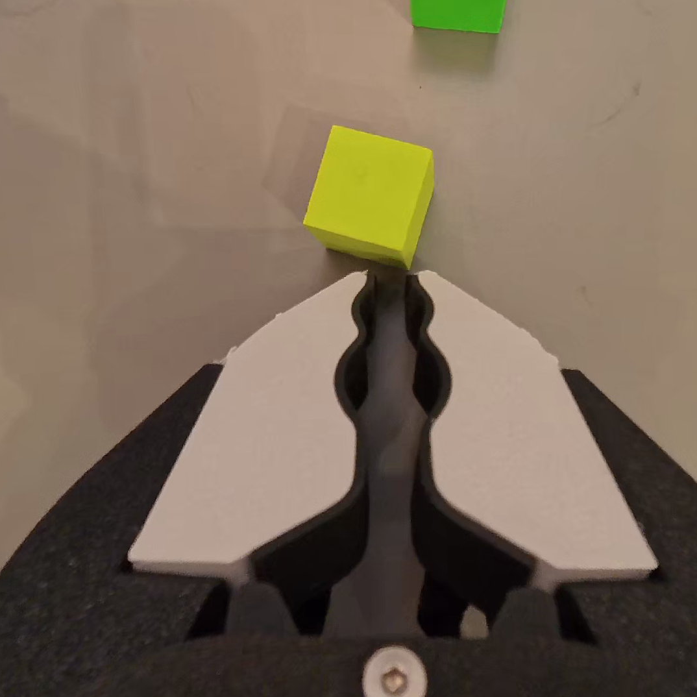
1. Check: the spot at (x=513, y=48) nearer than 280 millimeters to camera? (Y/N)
Y
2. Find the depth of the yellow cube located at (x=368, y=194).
122 millimeters
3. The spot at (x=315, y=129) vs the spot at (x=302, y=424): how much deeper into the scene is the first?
68 millimeters
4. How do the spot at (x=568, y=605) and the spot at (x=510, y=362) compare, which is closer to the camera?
the spot at (x=568, y=605)
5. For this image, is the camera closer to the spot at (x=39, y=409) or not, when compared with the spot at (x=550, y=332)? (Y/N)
N
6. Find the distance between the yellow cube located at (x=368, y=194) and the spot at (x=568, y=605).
93 millimeters
